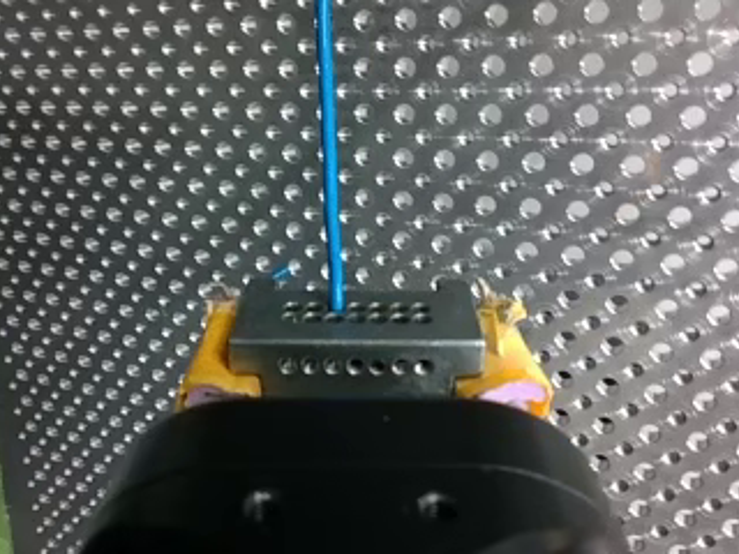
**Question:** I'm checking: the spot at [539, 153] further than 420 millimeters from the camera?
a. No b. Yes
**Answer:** a

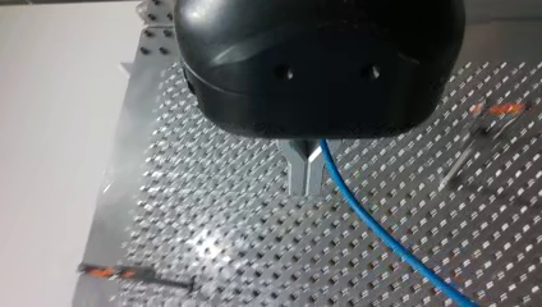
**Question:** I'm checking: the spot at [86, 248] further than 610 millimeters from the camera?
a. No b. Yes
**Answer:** a

